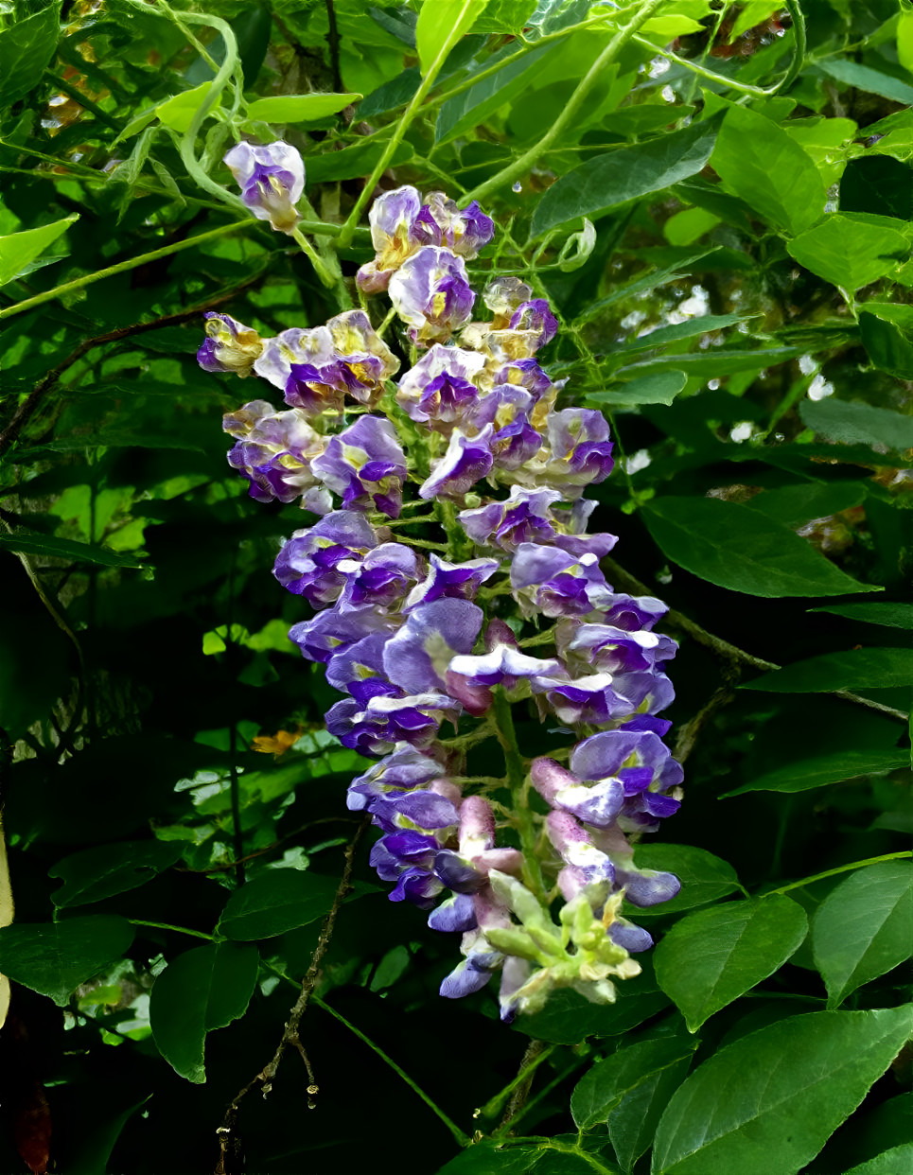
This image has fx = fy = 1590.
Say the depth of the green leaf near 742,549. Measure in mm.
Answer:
333 millimeters.
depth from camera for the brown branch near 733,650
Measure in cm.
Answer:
36.7 centimeters.
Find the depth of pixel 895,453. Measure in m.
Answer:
0.414 meters.
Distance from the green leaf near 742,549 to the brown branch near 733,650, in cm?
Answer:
4.1 centimeters.
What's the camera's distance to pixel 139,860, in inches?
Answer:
13.3 inches.
